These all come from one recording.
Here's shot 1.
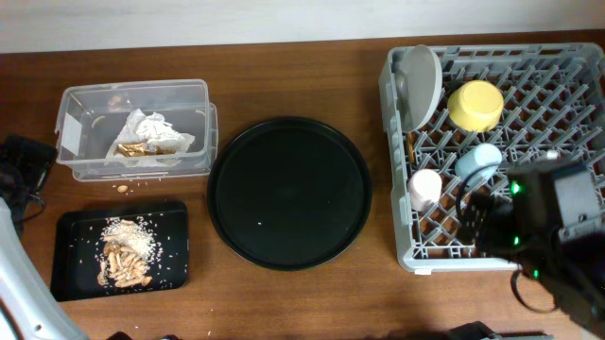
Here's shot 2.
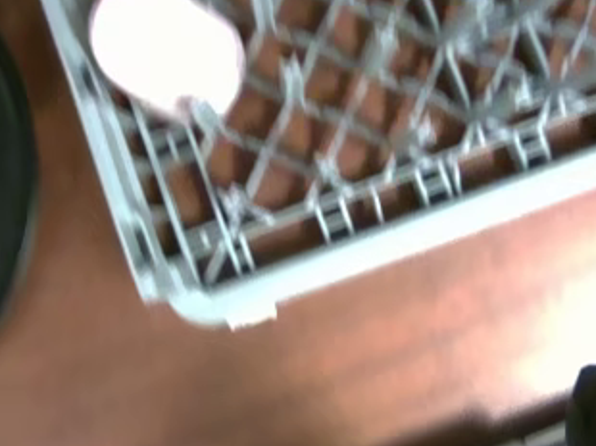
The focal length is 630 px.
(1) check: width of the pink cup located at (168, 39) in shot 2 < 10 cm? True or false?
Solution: True.
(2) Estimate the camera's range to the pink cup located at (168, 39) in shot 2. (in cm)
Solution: 32.1
